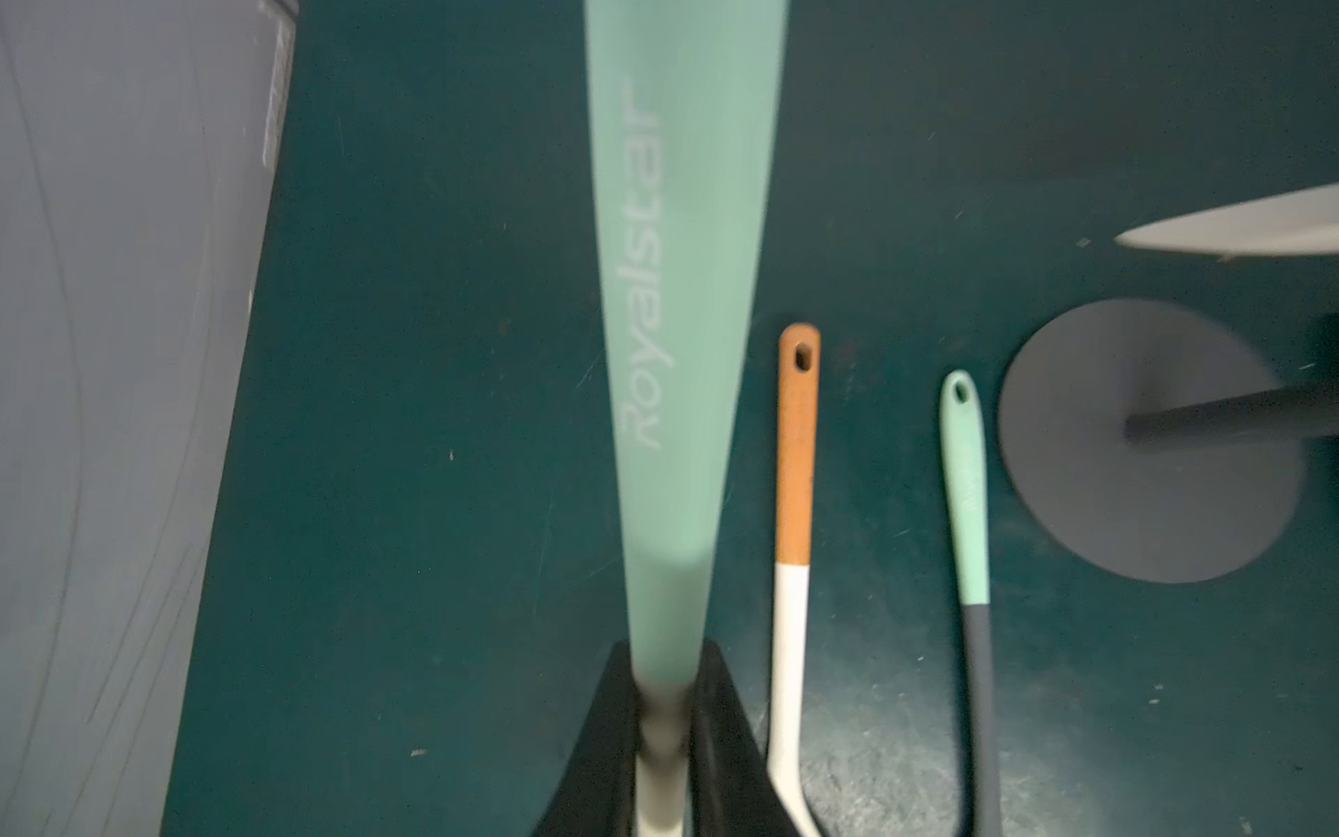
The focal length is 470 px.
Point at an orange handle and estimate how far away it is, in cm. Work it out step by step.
Location: (797, 393)
Opposite edges: (790, 563), (800, 324)
Apparent size = sqrt((800 - 790)^2 + (563 - 324)^2) = 239 px
Real size: about 12.3 cm
Distance = focal length * real size / apparent size = 470 * 12.3 / 239 = 24.2 cm
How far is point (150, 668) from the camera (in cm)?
29.9
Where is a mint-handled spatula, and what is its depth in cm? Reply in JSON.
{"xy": [959, 405], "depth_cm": 25.4}
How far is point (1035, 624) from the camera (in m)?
0.239
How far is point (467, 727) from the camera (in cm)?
26.7
